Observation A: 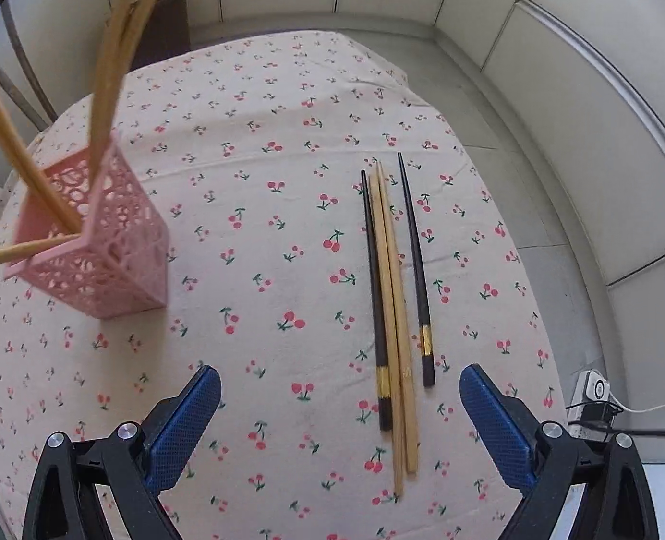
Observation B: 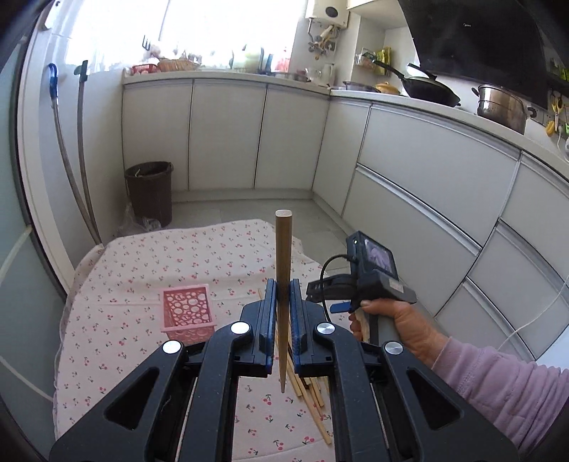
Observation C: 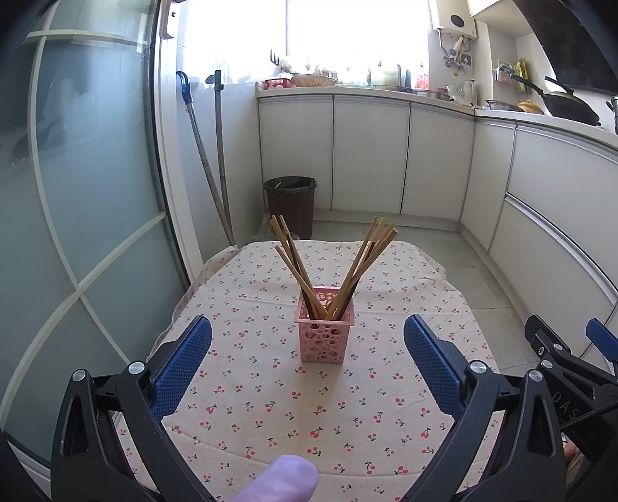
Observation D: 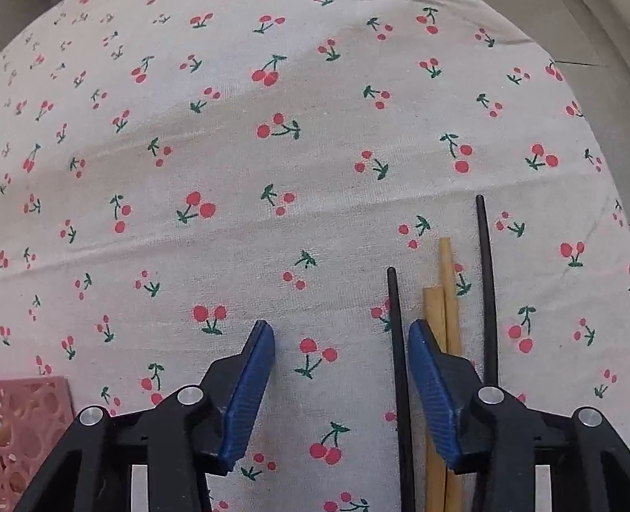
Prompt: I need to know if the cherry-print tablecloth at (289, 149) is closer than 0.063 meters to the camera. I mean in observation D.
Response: no

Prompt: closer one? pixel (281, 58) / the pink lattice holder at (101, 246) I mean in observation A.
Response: the pink lattice holder at (101, 246)

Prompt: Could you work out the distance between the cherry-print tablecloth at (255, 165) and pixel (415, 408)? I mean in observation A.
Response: 0.223 meters

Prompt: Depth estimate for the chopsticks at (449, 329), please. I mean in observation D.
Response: 0.117 meters

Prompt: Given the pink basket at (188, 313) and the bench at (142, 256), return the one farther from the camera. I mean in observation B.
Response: the bench

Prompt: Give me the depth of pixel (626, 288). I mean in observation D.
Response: 0.110 meters

